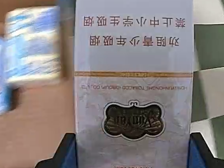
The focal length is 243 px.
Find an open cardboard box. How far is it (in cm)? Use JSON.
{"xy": [35, 121], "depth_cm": 29.9}
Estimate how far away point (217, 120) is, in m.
0.361
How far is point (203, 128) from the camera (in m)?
0.354
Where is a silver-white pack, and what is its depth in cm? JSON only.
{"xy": [132, 82], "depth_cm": 12.2}
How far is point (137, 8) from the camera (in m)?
0.117
